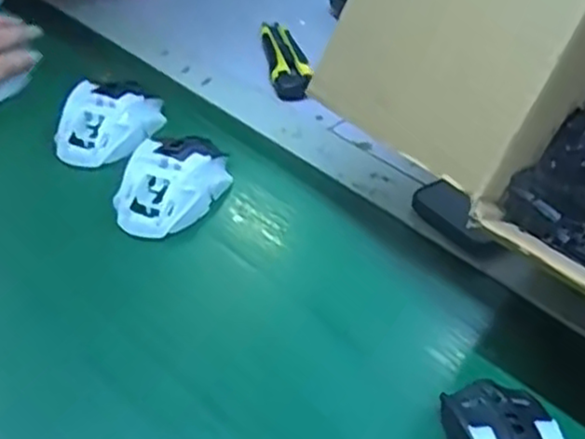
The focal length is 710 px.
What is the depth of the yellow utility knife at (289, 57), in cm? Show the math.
Edges: (276, 22), (294, 101)
Physical size parallel to the image plane ≈ 8.3 cm
Apparent size = √((294 − 276)² + (101 − 22)²) = 81 px
Distance = focal length × physical size / apparent size = 710 × 8.3 / 81 = 72.8 cm
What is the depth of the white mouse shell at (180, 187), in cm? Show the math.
Edges: (119, 185), (231, 185)
Physical size parallel to the image plane ≈ 8.7 cm
Apparent size = 231 − 119 = 112 px
Distance = focal length × physical size / apparent size = 710 × 8.7 / 112 = 55.2 cm
